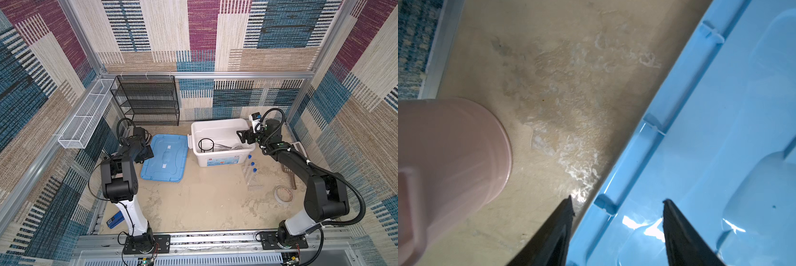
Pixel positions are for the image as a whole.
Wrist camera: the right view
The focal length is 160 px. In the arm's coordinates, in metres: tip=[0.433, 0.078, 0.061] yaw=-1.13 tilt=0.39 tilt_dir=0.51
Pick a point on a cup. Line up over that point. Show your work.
Cup: pixel (446, 165)
Where the gripper would land: (616, 180)
Offset right in the picture: about -0.091 m
Offset up in the picture: about 0.027 m
Picture right, in the arm's axes = (cos(yaw), sin(yaw)) = (cos(-1.13), sin(-1.13)) = (0.427, -0.904)
Picture up, in the arm's axes = (-sin(yaw), cos(yaw)) = (0.904, 0.427)
Move = offset right * picture right + offset up * picture up = -0.091 * (0.427, -0.904) + 0.027 * (0.904, 0.427) = (-0.014, 0.094) m
New position = tip + move = (0.433, 0.078) + (-0.014, 0.094) = (0.419, 0.172) m
Length of the move = sqrt((-0.014)^2 + 0.094^2) = 0.095 m
Lined up already (within 0.02 m)? 0.095 >= 0.02, so no
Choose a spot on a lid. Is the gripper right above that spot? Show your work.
Lid: pixel (744, 127)
Where the gripper would land: (616, 180)
Offset right in the picture: about 0.099 m
Offset up in the picture: about 0.041 m
Picture right, in the arm's axes = (cos(yaw), sin(yaw)) = (cos(-1.13), sin(-1.13)) = (0.427, -0.904)
Picture up, in the arm's axes = (-sin(yaw), cos(yaw)) = (0.904, 0.427)
Move = offset right * picture right + offset up * picture up = 0.099 * (0.427, -0.904) + 0.041 * (0.904, 0.427) = (0.079, -0.072) m
New position = tip + move = (0.433, 0.078) + (0.079, -0.072) = (0.512, 0.006) m
Length of the move = sqrt(0.079^2 + (-0.072)^2) = 0.107 m
Lined up (within 0.02 m)? 0.107 >= 0.02, so no
